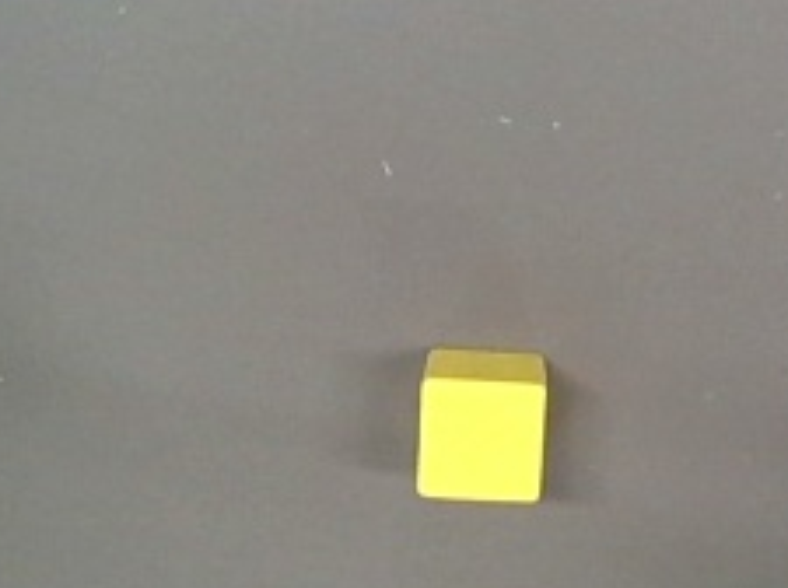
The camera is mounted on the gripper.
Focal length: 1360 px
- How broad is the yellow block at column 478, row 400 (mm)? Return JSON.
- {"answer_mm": 49}
